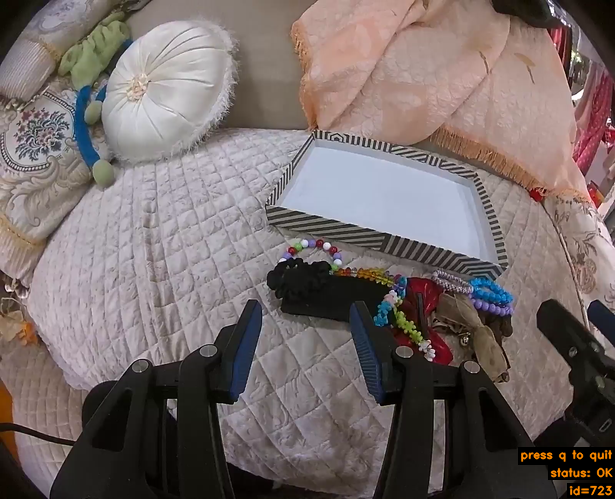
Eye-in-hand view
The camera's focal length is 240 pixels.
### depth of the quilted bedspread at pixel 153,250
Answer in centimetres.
Around 28.2 cm.

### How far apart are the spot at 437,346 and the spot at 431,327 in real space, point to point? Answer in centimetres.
Around 2.9 cm.

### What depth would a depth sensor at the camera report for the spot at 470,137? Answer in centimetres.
Around 38.0 cm.

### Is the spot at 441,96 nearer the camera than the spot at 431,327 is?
No.

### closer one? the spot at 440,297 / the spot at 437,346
The spot at 437,346.

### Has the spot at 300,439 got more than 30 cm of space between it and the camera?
No.

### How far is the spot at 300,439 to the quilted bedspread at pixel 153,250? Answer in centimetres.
Around 29.2 cm.

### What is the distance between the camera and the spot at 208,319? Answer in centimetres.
Around 22.7 cm.

